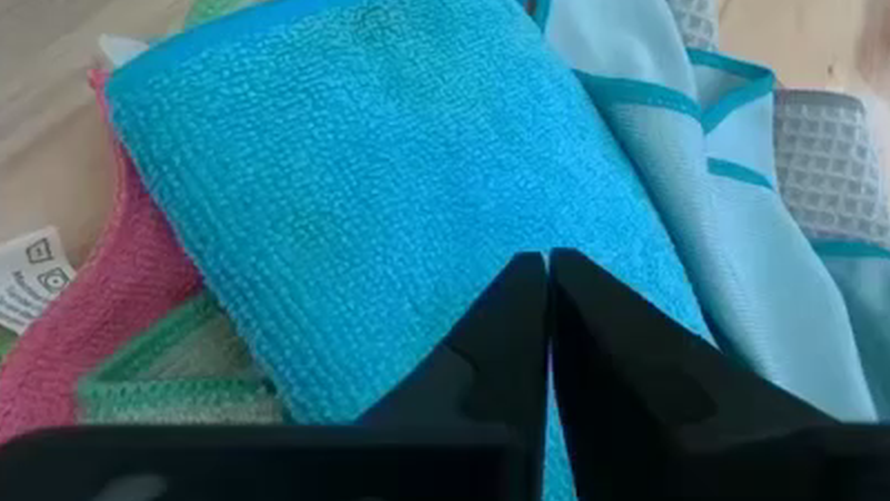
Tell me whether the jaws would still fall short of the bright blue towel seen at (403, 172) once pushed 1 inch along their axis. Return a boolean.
true
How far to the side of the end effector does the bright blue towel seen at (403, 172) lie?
That's 25 millimeters left.
